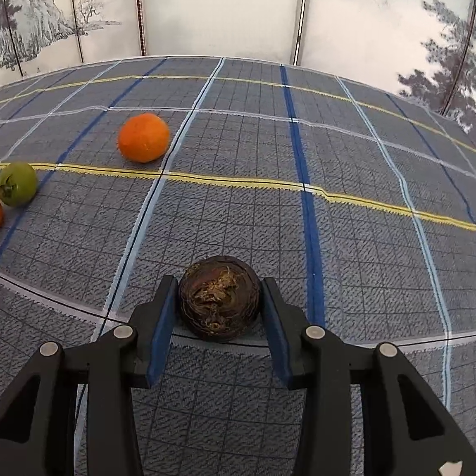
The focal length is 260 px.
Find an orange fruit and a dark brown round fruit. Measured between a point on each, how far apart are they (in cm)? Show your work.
Orange fruit: at (144, 135), depth ≈ 17.4 cm
Dark brown round fruit: at (220, 288), depth ≈ 10.3 cm
Gap across the image ≈ 10.5 cm
Depth gap = 17.4 − 10.3 = 7.1 cm
Distance = √(gap across the image² + depth gap²) = √(10.5² + 7.1²) = 12.7 cm
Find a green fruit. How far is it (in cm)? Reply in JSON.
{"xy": [17, 180], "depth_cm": 14.5}
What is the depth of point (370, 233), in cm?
15.2
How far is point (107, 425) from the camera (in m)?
0.04
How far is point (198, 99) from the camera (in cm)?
27.1
